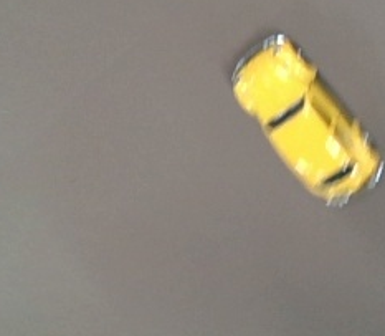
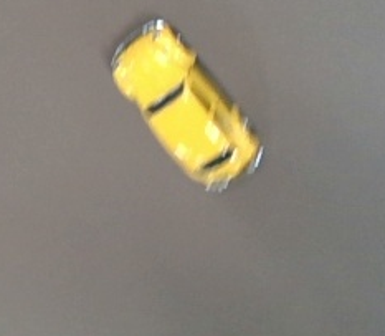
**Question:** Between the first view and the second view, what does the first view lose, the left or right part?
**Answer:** right

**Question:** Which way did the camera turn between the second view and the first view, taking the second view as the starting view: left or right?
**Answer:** left

